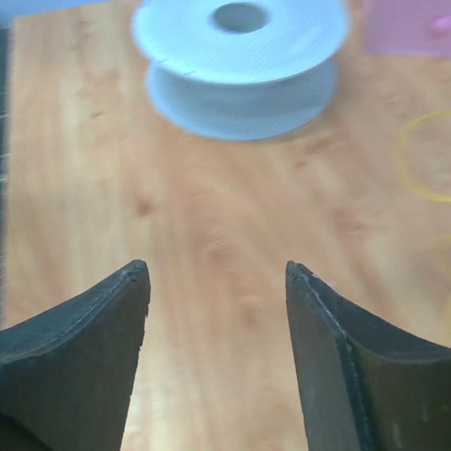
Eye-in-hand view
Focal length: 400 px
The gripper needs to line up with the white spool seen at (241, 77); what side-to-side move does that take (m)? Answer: right 0.012 metres
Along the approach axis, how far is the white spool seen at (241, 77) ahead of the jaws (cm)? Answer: 21.8 centimetres
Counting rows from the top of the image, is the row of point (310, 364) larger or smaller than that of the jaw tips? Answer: larger
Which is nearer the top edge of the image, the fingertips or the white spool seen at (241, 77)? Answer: the white spool seen at (241, 77)
